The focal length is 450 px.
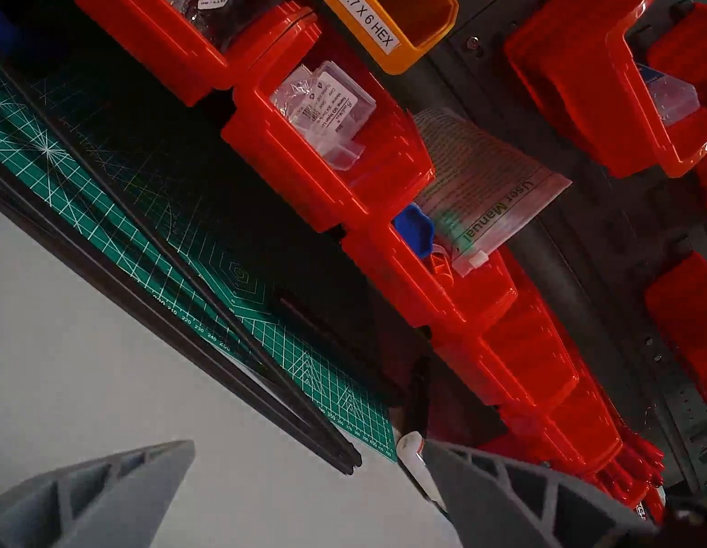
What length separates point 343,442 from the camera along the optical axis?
296mm

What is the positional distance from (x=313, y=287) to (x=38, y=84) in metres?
0.271

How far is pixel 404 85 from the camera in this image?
0.395 metres

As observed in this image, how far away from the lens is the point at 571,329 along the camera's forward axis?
0.535m

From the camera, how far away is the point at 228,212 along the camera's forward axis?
0.374m

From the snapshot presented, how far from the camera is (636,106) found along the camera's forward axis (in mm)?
246

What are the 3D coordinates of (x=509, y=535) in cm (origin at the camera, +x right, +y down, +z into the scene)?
(3.1, 4.9, 7.9)

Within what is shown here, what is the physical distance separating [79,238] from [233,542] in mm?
167

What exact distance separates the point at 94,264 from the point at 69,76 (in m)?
0.185

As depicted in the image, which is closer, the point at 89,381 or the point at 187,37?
the point at 89,381

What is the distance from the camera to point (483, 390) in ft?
1.099

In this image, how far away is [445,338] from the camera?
308mm

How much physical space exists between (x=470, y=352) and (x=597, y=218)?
254 millimetres

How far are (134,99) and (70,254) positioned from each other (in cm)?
20.1

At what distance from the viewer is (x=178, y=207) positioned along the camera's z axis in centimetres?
31.8

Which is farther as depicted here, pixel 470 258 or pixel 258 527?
pixel 470 258

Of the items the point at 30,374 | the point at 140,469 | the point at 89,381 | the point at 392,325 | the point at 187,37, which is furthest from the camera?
the point at 392,325

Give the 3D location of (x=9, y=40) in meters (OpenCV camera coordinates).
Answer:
(-0.185, -0.133, 0.208)

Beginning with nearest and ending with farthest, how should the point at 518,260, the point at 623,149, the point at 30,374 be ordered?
the point at 30,374 < the point at 623,149 < the point at 518,260

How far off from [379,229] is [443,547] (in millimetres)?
263

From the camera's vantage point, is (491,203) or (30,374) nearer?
(30,374)

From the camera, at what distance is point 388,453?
350mm

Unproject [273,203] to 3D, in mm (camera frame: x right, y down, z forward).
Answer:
(-80, -73, 454)
